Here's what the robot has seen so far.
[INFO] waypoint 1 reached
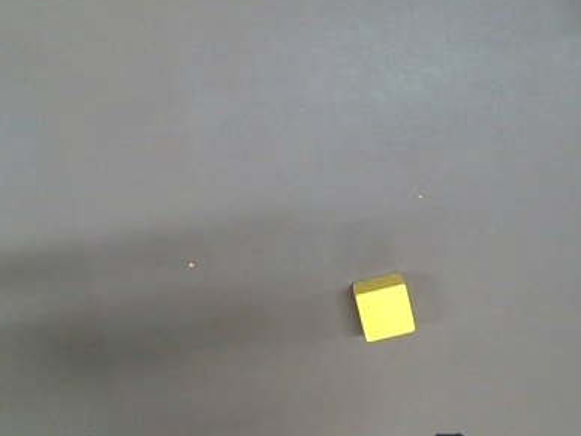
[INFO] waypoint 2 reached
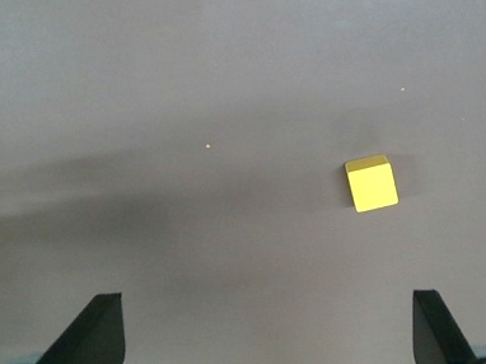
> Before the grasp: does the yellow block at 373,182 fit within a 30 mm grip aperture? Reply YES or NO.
NO
